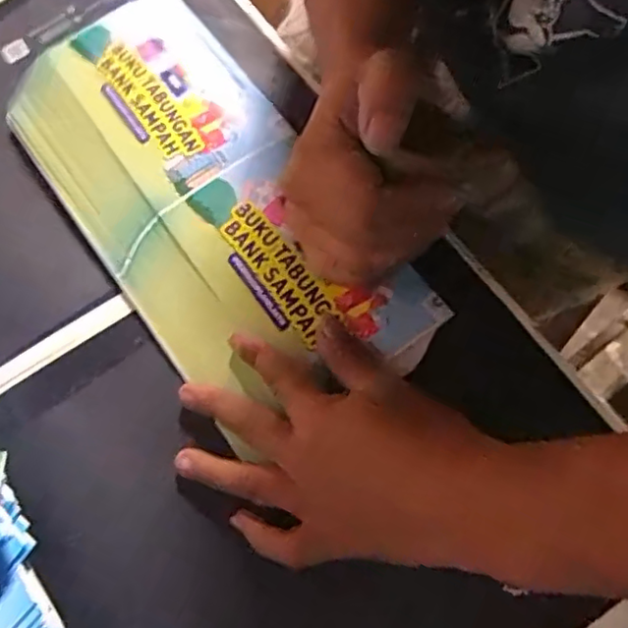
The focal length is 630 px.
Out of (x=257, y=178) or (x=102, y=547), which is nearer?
(x=102, y=547)

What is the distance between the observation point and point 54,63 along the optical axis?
0.41m

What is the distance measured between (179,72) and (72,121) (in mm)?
79

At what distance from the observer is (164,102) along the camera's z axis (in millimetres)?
397

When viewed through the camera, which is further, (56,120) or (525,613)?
(56,120)

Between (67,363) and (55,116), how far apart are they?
0.17 meters

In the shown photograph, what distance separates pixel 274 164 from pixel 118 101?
0.12m

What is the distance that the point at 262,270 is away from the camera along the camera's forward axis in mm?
365

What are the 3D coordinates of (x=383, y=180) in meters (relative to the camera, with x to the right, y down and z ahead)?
(0.030, -0.060, 0.278)

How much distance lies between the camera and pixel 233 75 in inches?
16.34

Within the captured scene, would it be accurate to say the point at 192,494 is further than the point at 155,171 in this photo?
No

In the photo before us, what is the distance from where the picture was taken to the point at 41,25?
0.45 m

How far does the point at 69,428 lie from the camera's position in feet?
1.16

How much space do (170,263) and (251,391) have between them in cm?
9.6

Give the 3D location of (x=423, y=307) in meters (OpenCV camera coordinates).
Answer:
(0.060, -0.005, 0.362)

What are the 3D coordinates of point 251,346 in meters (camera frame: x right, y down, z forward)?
(-0.037, 0.017, 0.352)

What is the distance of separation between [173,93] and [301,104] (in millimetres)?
91

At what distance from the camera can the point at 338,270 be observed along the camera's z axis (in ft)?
1.10

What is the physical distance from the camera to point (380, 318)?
35.8 cm

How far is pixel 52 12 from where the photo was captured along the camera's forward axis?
45.0 centimetres

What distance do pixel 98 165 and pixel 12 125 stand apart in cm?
7.3
